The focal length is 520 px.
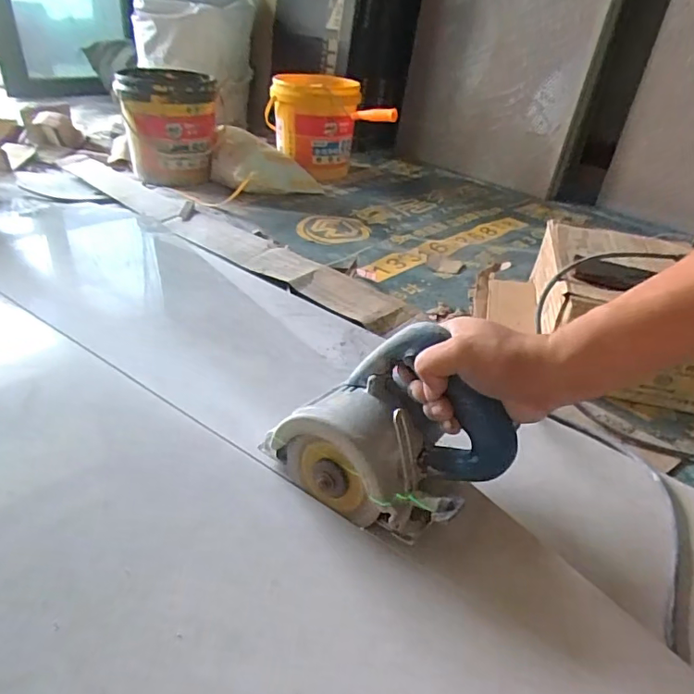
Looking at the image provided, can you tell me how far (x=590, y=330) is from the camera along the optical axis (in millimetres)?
350

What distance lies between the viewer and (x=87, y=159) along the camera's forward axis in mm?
1314

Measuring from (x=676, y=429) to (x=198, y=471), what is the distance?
59.9 cm

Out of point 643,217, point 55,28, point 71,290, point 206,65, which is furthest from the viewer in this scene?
point 55,28

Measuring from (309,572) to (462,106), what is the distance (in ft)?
4.544

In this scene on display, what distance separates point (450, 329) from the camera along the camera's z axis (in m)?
0.404

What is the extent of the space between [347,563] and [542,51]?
4.931 ft

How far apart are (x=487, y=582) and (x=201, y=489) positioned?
253 millimetres

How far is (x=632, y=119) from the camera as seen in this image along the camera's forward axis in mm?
1325

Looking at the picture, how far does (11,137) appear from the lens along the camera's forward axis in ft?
4.656

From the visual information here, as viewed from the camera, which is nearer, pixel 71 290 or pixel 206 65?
pixel 71 290

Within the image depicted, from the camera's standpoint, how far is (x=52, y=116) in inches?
54.53

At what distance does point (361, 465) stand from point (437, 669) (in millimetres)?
143

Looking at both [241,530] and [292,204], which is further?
[292,204]

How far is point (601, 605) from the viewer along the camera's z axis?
0.394 meters

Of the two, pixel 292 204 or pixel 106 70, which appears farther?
pixel 106 70

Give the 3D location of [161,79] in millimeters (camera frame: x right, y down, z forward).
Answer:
(-437, -630, 1220)

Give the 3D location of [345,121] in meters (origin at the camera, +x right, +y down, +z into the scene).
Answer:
(-0.004, -0.585, 1.345)

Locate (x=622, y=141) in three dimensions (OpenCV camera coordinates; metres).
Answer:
(0.713, -0.533, 1.342)

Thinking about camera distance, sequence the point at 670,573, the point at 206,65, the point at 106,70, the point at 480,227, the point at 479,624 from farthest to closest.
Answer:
the point at 106,70 → the point at 206,65 → the point at 480,227 → the point at 670,573 → the point at 479,624

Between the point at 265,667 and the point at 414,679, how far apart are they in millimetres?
98

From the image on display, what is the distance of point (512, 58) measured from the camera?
142.3cm

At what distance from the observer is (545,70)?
141.0 centimetres
